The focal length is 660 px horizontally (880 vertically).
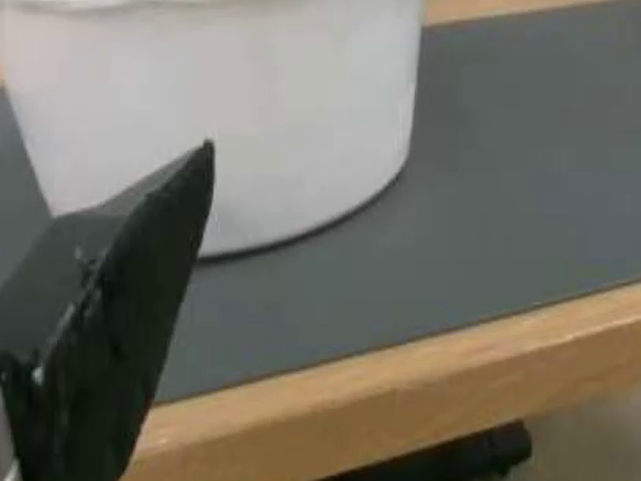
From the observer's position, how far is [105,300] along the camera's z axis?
100 mm

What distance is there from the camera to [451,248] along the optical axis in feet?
0.993

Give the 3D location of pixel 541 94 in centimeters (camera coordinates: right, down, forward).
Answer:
(15.6, -7.8, 44.5)

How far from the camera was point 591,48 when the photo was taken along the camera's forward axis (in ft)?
1.711

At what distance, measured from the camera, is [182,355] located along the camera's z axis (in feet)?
0.883

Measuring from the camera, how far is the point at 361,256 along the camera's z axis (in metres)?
0.306

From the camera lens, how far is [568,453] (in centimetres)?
130.1

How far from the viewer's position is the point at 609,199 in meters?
0.317

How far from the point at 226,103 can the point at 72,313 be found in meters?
0.192

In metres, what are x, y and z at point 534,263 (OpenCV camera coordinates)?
(0.096, 0.008, 0.284)

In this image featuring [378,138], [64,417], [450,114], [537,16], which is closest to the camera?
[64,417]

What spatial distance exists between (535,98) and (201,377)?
0.950 feet

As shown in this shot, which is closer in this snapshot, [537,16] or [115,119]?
[115,119]

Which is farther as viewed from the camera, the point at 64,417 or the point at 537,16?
the point at 537,16

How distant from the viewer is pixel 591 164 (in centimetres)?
34.8

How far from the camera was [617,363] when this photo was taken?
0.847 ft

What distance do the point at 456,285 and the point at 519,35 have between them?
0.356 meters

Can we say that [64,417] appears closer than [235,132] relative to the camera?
Yes

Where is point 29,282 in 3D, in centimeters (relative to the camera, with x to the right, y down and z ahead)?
(-4.1, 0.4, 10.0)

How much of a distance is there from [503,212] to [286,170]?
10.8 centimetres

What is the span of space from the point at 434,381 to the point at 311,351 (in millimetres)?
49

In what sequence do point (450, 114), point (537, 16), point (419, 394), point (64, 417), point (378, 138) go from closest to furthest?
point (64, 417) < point (419, 394) < point (378, 138) < point (450, 114) < point (537, 16)
